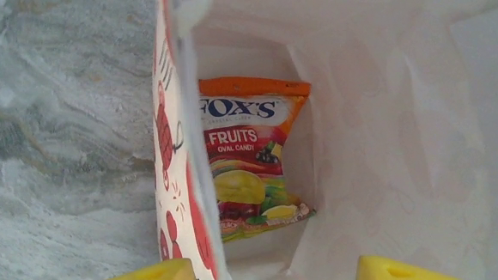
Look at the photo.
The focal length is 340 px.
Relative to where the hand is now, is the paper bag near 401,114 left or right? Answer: Should be right.
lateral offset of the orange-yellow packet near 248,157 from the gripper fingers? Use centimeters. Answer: 2.0 cm left, roughly.
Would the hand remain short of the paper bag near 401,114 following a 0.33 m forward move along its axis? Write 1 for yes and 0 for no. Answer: 0
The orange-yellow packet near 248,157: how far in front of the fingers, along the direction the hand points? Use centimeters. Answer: 18.4 cm more.
